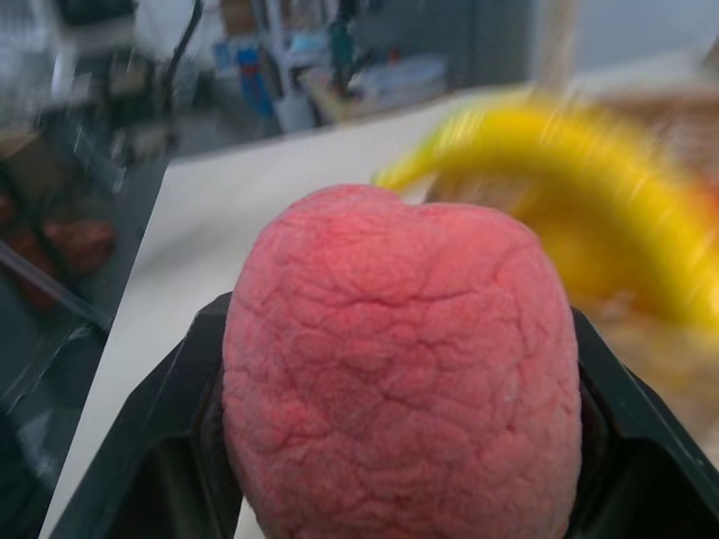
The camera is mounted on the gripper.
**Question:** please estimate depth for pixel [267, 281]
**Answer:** 2.3 in

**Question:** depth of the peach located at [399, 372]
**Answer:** 2.0 in

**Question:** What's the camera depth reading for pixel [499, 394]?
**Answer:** 2.1 in

